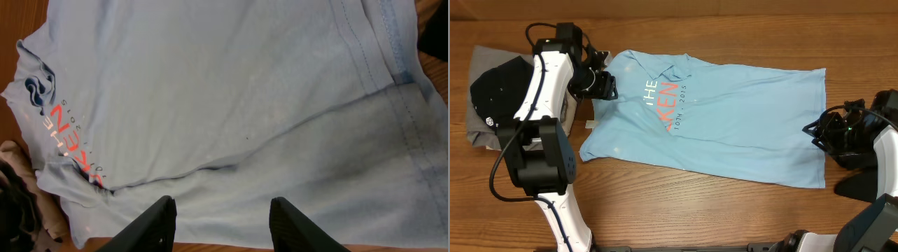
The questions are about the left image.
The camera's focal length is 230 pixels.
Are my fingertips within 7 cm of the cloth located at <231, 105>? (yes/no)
no
